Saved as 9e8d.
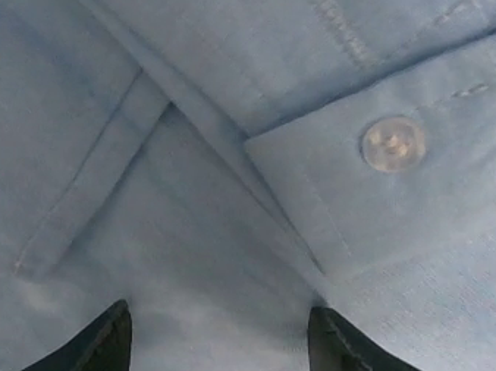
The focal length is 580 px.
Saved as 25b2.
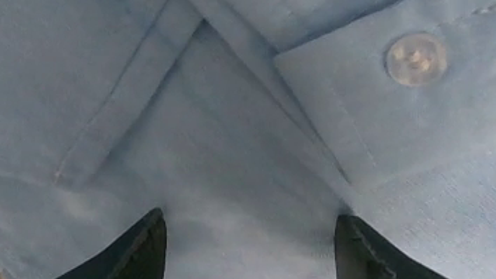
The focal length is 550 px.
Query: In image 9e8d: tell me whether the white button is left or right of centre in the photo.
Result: right
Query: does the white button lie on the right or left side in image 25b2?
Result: right
